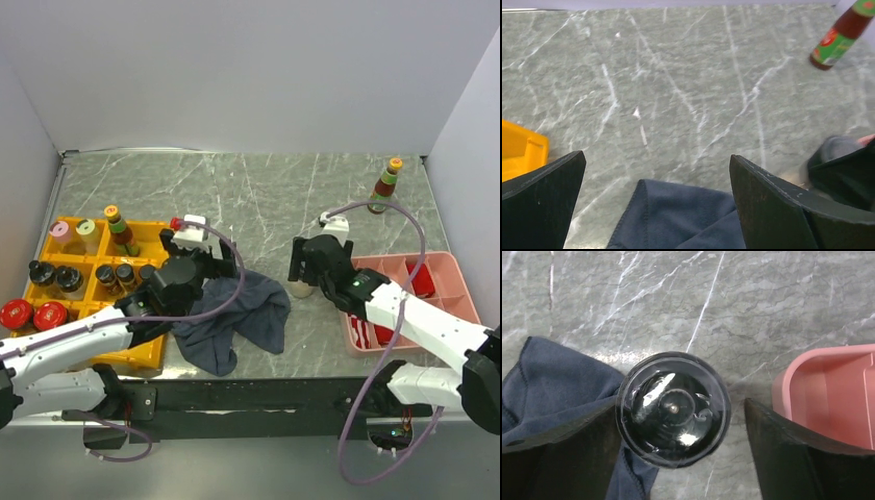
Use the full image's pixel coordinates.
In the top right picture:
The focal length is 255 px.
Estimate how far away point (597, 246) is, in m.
0.306
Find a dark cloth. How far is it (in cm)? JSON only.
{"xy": [680, 237], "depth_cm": 31.5}
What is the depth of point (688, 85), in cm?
46.4
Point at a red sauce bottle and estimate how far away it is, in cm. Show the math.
Position in the image: (839, 33)
Edge pixels: (838, 18), (859, 37)
Size in the image = sqrt((859 - 838)**2 + (37 - 18)**2) = 28 px
True size ~ 5.1 cm
Depth = focal length * true size / size in the image = 255 * 5.1 / 28 = 46.4 cm
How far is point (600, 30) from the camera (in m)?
0.513
